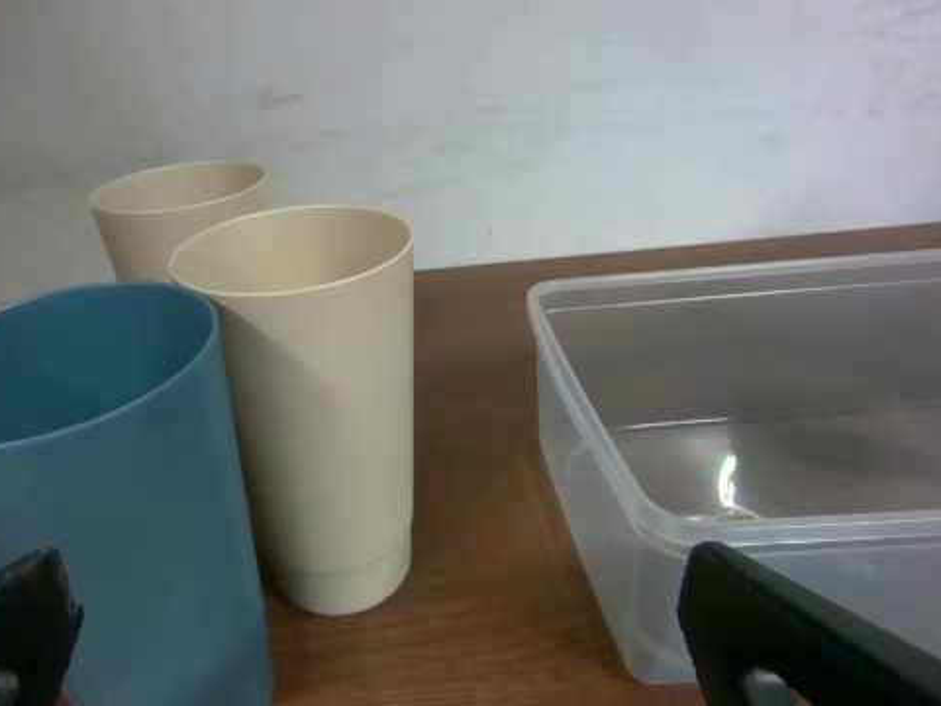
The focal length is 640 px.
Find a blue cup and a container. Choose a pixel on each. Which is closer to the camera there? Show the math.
Blue cup: pixel (32, 453), depth ≈ 15.7 cm
Container: pixel (300, 271), depth ≈ 29.1 cm
Comparison: 15.7 < 29.1
Answer: blue cup
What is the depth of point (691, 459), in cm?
36.2
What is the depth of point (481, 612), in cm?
28.9
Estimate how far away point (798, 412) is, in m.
0.387
